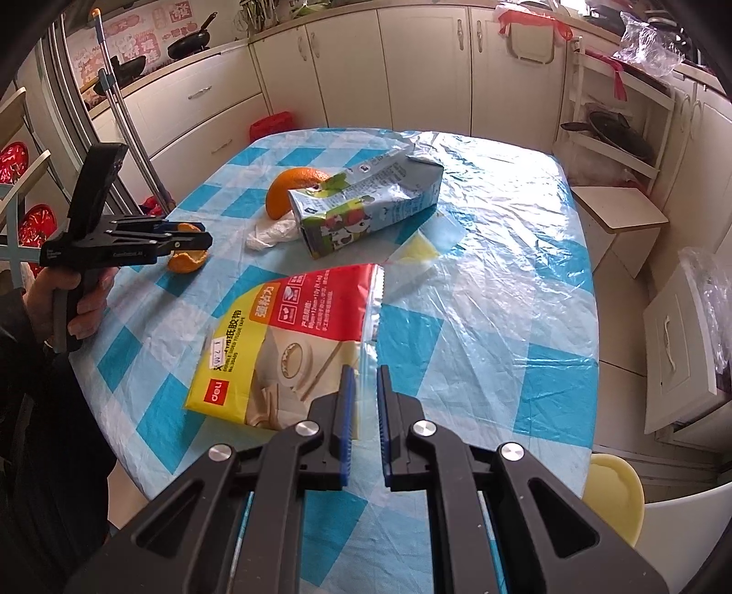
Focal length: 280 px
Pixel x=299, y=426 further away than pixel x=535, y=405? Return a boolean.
false
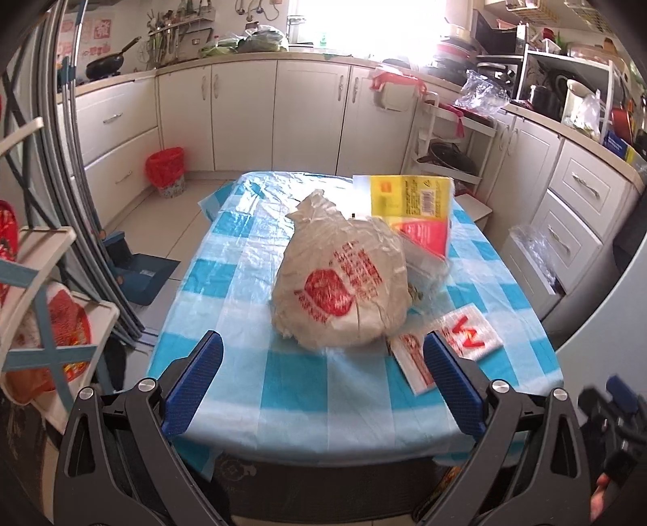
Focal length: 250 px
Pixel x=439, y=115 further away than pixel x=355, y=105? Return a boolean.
false
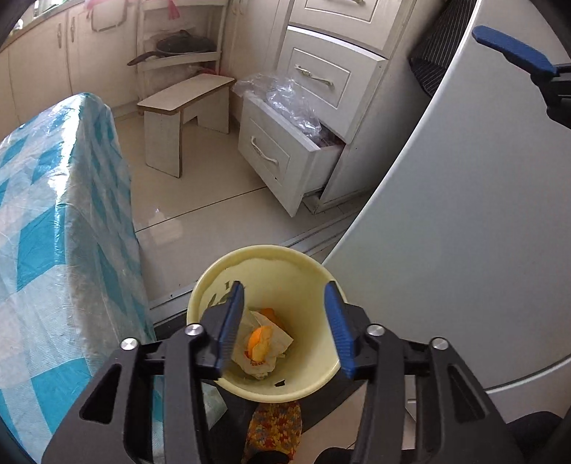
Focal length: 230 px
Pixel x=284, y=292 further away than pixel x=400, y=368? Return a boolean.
true
